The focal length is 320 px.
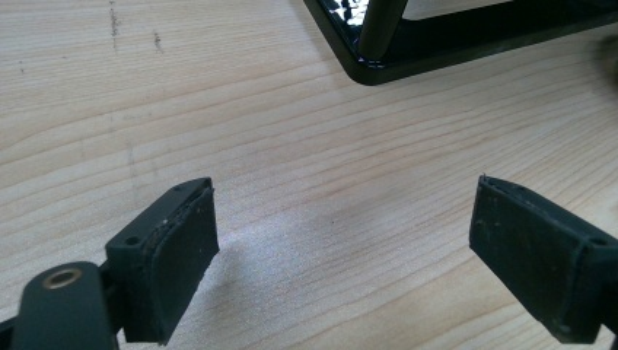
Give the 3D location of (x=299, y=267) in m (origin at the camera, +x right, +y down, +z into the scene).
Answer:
(-0.004, 0.036, 0.124)

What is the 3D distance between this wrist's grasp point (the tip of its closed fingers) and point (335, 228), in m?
0.025

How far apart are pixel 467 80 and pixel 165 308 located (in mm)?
185

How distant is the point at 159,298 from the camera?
0.065m

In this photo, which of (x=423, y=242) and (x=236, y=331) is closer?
(x=236, y=331)

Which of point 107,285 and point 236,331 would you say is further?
point 236,331

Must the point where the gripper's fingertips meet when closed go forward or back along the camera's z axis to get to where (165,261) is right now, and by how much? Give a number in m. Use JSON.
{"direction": "back", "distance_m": 0.047}

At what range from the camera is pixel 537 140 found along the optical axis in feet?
0.543

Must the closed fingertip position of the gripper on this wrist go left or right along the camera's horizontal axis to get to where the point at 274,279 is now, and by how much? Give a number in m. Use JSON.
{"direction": "left", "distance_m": 0.023}

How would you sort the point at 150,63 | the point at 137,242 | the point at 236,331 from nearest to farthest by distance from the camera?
the point at 137,242, the point at 236,331, the point at 150,63

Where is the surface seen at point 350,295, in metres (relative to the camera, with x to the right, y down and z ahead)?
(0.016, 0.046, 0.121)

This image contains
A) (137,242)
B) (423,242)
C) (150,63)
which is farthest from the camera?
(150,63)

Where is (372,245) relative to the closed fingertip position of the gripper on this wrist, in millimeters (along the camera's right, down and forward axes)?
(17, 22, 18)

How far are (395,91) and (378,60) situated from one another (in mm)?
19

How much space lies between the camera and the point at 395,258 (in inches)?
5.10

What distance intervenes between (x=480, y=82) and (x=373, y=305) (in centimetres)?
14.0

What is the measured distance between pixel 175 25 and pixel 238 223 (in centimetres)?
12.3

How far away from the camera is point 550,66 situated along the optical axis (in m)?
0.193

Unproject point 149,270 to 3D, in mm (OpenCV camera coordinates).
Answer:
(-31, 19, 62)

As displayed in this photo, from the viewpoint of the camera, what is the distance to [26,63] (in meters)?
0.155

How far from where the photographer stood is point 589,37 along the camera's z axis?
0.209m

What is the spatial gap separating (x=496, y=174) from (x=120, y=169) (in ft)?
0.568

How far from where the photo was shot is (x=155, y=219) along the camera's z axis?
7.0 centimetres

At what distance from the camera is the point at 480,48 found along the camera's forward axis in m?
0.182

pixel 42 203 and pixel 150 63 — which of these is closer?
pixel 42 203

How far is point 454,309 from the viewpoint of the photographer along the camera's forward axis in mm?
123

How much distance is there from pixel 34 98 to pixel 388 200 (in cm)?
17.1
